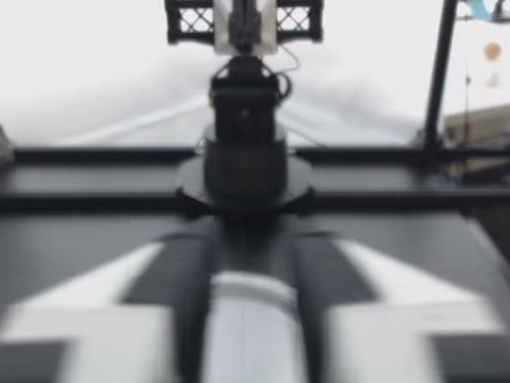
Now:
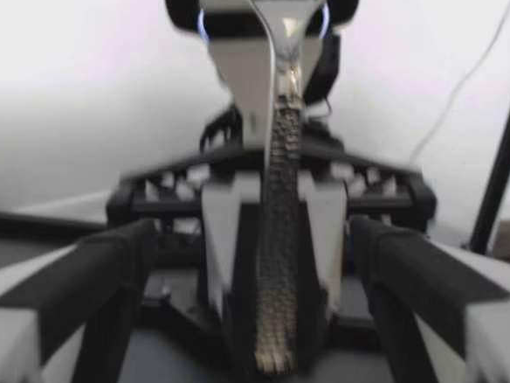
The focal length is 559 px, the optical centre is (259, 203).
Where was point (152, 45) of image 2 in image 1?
out of view
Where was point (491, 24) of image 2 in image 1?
out of view
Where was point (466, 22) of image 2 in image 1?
out of view
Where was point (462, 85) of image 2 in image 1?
out of view
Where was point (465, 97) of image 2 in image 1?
out of view
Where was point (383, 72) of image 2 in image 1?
out of view
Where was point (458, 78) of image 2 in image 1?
out of view
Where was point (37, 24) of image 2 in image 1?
out of view
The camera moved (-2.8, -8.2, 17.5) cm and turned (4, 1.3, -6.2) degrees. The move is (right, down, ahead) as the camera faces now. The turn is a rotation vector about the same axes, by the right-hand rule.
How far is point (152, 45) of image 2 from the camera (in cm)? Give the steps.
In image 1: out of view, so can't triangulate
Estimated depth ≈ 85.3 cm
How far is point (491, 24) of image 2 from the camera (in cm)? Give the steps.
In image 1: out of view, so can't triangulate
Estimated depth ≈ 79.7 cm
